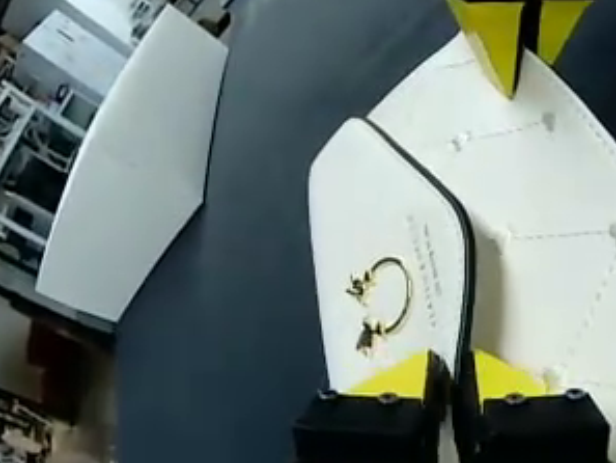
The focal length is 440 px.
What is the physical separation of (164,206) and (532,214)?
1.436 ft

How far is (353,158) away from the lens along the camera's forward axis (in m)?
0.201

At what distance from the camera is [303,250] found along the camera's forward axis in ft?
0.995

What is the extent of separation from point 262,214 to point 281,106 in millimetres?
130

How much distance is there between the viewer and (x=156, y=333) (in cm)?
48.1

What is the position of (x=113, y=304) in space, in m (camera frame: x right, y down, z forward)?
(-0.298, 0.107, 0.606)

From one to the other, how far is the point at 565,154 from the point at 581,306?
0.158 feet

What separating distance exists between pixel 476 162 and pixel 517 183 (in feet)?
0.070

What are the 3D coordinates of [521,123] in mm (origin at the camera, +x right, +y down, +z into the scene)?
(72, -37, 134)

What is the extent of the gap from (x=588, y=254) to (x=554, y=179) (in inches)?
1.10

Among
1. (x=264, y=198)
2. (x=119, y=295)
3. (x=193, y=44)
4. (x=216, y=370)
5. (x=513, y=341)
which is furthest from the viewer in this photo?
(x=193, y=44)

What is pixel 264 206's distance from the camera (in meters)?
0.374

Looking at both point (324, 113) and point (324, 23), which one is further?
point (324, 23)

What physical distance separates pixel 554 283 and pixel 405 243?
0.186 ft

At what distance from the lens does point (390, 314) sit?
147mm

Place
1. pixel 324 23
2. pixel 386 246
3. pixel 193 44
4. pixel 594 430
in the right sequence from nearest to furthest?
pixel 594 430 < pixel 386 246 < pixel 324 23 < pixel 193 44

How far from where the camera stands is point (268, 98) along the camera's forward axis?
0.474 meters

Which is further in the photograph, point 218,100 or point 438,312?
point 218,100

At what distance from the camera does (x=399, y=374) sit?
0.344ft

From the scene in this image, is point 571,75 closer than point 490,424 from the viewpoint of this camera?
No

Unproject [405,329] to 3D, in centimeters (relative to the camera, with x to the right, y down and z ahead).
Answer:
(3.1, 3.2, 13.9)

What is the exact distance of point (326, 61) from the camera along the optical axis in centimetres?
40.1

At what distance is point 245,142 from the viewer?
1.544 feet
